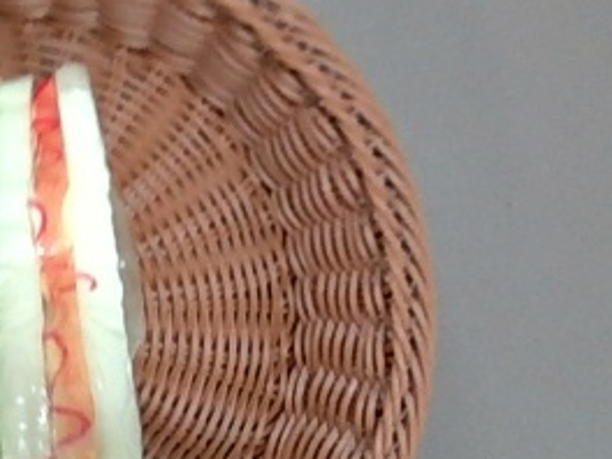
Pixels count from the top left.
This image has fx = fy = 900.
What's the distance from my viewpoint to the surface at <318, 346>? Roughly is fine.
approx. 34 centimeters
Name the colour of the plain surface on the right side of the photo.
Grey
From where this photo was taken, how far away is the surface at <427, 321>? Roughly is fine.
approx. 31 centimeters
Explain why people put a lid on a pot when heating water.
A lid traps heat and steam, so the water boils faster and uses less energy.
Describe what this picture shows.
A round woven brown basket sits on a plain surface, holding a pale item with an orange-red stripe and red squiggles, partly cut off at the left edge.
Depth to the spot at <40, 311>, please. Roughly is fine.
approx. 23 centimeters
